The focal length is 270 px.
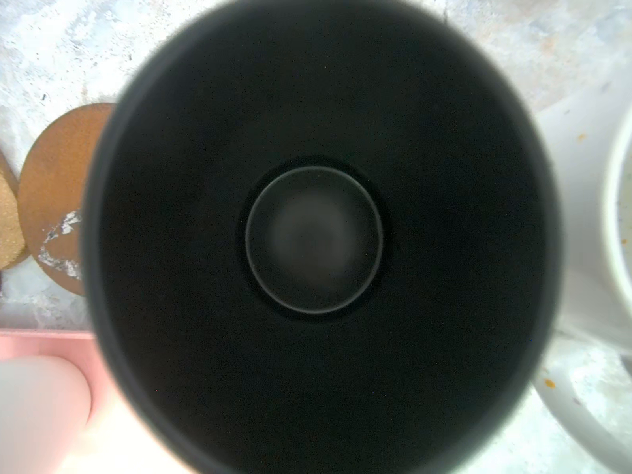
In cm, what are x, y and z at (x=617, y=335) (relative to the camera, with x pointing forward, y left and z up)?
(7.4, -8.3, -2.5)

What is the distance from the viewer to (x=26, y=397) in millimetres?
133

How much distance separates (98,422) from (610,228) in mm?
268

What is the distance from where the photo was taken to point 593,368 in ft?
0.55

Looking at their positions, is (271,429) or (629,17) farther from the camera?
(629,17)

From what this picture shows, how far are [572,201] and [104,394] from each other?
0.26 meters

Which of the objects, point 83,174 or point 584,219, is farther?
point 83,174

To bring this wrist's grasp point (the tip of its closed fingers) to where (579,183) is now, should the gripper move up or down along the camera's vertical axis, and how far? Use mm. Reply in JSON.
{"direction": "up", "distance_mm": 64}

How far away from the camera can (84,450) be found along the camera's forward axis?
6.89 inches

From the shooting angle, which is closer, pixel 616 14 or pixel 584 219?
pixel 584 219

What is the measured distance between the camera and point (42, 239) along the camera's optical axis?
165mm

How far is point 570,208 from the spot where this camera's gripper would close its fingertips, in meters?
0.09

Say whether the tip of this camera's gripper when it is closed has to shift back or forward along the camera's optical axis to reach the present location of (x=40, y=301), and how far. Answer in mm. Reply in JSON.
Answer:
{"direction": "forward", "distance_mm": 81}

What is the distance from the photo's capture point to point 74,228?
0.17 metres

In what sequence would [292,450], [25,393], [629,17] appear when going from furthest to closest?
[629,17] → [25,393] → [292,450]

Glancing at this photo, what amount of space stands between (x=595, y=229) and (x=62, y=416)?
246 mm

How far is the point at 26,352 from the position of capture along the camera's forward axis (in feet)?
0.57

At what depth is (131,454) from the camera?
6.86 inches

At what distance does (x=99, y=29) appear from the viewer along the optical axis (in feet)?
0.56

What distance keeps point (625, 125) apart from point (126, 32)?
9.49 inches

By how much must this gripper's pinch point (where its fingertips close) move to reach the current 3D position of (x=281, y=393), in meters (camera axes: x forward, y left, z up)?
(-0.021, 0.009, 0.010)

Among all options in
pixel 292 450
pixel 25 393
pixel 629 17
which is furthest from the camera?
pixel 629 17

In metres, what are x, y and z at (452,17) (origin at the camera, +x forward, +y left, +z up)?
(0.164, -0.084, 0.126)

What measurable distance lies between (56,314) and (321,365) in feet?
0.64

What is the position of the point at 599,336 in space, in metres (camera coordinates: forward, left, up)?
(0.081, -0.086, -0.028)

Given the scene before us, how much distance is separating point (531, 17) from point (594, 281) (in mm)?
174

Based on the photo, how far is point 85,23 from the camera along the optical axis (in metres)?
0.17
